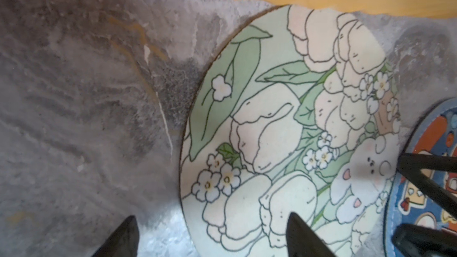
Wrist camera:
Test item: indicate whether the flower coaster at pixel (x=284, y=133) is located left or right of the gripper. Right.
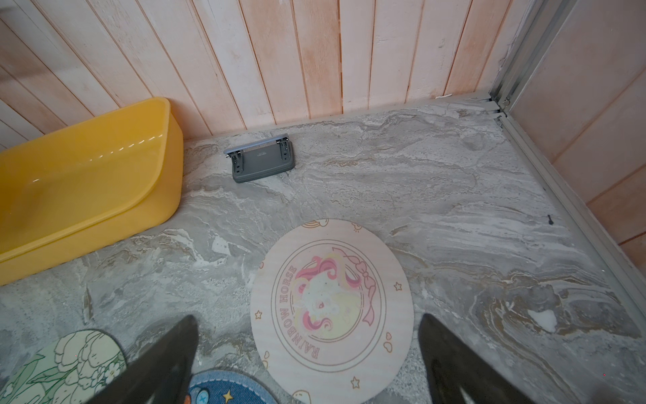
Test item: indicate whether the grey hole punch is located left or right of the gripper. Left.
